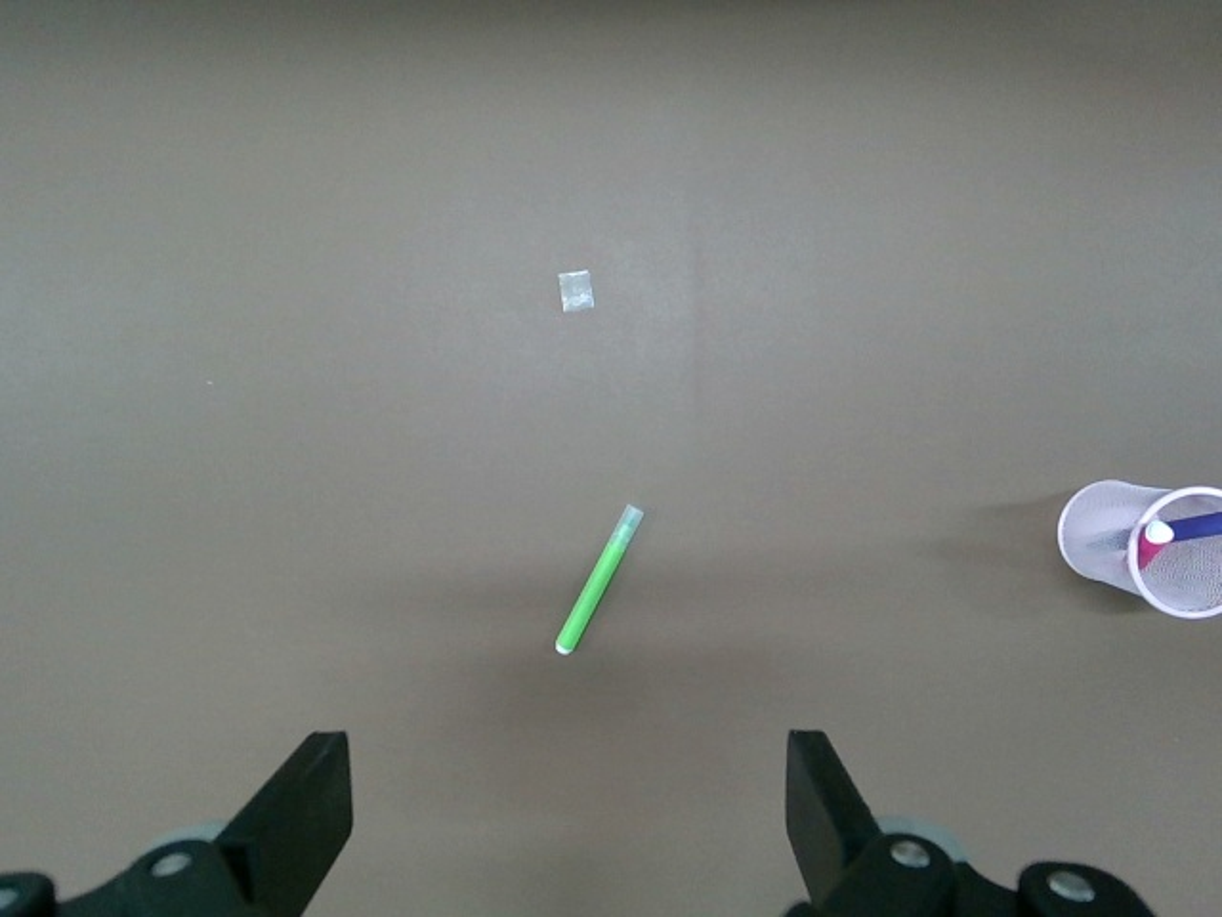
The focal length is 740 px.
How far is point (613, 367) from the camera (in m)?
0.576
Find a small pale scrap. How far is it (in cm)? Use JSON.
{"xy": [575, 285], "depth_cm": 57.1}
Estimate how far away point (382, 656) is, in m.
0.601
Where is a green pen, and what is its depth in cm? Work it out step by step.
Location: (583, 610)
Opposite edges: (561, 651), (635, 509)
Size in the image = √((635 - 561)² + (651 - 509)²) = 160 px
Actual size ≈ 12.8 cm
Distance from the camera = focal length · actual size / size in the image = 740 · 12.8 / 160 = 59.2 cm
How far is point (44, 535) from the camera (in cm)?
59.7
